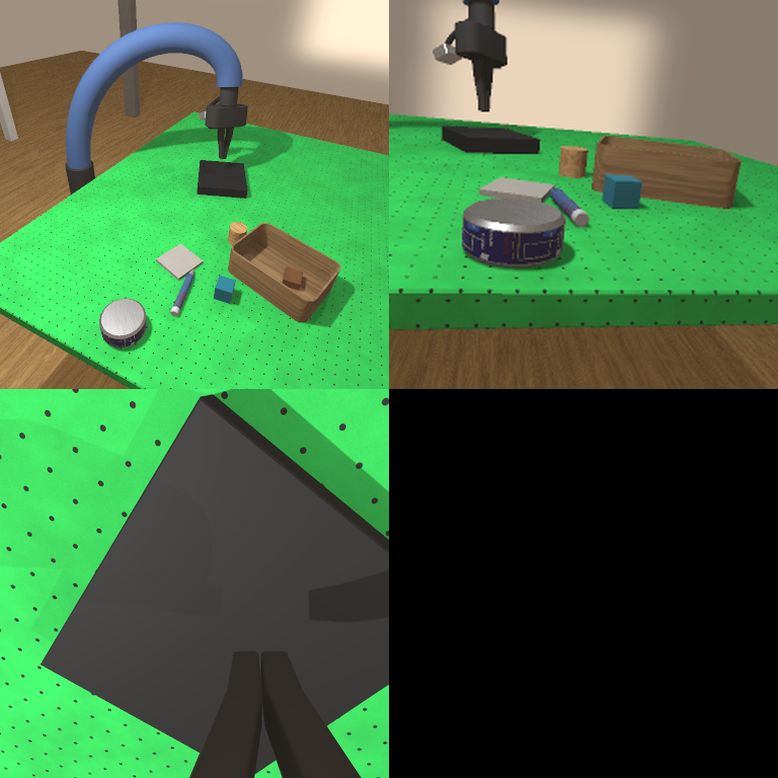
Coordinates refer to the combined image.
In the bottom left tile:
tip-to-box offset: Left: 0.4 cm; up: 1.8 cm; forward: 4.0 cm.
